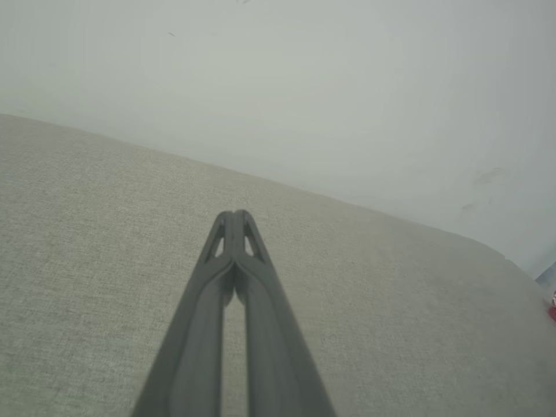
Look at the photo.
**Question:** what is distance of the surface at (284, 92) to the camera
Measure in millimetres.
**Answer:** 578

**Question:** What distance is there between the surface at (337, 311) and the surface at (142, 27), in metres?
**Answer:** 0.550

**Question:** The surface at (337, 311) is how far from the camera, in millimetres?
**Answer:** 283

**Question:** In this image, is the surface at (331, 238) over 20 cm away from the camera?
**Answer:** yes

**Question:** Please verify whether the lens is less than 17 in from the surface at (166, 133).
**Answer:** no

